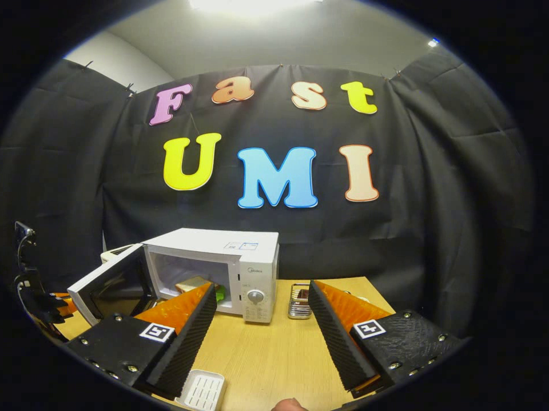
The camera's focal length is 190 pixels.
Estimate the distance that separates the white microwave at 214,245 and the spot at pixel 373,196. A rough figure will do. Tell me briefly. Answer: roughly 28 in
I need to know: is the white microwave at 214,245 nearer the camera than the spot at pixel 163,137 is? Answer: yes
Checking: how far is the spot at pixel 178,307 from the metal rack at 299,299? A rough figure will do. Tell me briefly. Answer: 17 in or so.
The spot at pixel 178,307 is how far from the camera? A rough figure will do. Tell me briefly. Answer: Approximately 4 in.
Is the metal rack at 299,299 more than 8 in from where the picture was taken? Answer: yes
